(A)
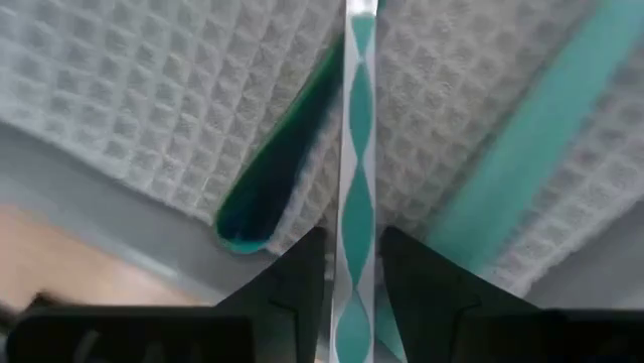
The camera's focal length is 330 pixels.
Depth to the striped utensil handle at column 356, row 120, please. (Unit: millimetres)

87mm

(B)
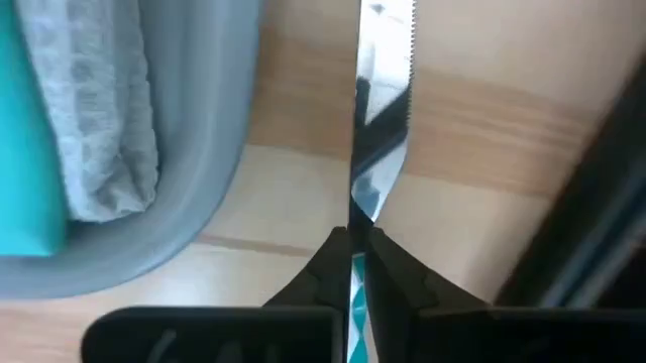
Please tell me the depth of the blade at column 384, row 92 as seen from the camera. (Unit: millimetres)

96mm

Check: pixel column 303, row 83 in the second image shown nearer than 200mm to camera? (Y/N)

Y

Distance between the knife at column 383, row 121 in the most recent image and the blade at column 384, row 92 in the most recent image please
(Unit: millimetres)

9mm

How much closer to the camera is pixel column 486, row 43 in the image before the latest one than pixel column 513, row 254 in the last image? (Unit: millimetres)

69mm

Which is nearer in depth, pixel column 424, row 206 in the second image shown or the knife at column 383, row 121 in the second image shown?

The knife at column 383, row 121 in the second image shown

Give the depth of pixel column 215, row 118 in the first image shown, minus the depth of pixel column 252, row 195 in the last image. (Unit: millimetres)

-24mm

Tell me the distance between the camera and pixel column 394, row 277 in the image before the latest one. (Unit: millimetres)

91mm

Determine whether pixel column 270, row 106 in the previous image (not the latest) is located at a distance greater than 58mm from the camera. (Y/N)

Y

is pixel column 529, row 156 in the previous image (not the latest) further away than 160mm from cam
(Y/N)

N

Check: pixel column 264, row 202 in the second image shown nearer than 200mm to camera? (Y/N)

Y

